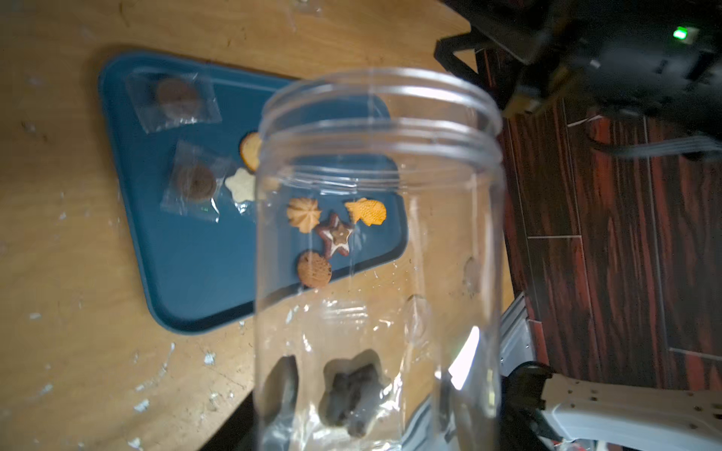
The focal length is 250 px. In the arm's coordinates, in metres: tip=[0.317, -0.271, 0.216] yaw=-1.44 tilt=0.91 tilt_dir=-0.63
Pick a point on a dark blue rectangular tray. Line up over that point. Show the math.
Dark blue rectangular tray: pixel (196, 257)
Going straight down, the gripper lands at: (231, 307)
Gap right in the picture ~ -0.032 m
Gap up in the picture ~ 0.045 m
Picture right, in the arm's axes = (cos(yaw), sin(yaw)) = (cos(-1.44), sin(-1.44)) = (0.130, -0.991)
Picture up, in the arm's axes = (-sin(yaw), cos(yaw)) = (0.991, 0.130)
Move = gap right * picture right + gap up * picture up = -0.032 * (0.130, -0.991) + 0.045 * (0.991, 0.130) = (0.040, 0.038) m
New position = tip + move = (0.317, -0.271) + (0.040, 0.038) = (0.357, -0.233) m
Length of the move = sqrt(0.040**2 + 0.038**2) = 0.055 m
Lined up before the move (within 0.02 m)? 0.055 >= 0.02, so no
